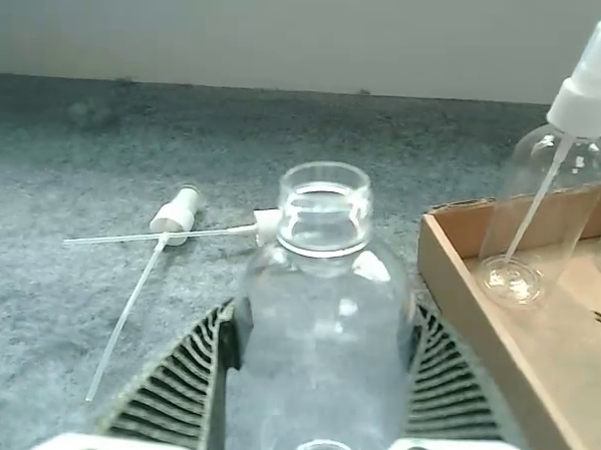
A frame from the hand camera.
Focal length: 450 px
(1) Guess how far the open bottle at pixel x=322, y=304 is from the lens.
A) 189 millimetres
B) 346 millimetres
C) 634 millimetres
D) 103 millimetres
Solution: D) 103 millimetres
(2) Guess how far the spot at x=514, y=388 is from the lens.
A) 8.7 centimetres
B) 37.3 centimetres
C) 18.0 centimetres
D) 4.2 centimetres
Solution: C) 18.0 centimetres
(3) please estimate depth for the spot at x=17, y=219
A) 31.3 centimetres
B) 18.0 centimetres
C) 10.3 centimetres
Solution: A) 31.3 centimetres
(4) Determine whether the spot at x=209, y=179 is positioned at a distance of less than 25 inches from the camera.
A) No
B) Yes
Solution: B) Yes
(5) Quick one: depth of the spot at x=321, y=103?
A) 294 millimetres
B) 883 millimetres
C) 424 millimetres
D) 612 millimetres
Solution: C) 424 millimetres
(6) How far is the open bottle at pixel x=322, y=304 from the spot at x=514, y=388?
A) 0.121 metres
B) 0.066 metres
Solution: A) 0.121 metres
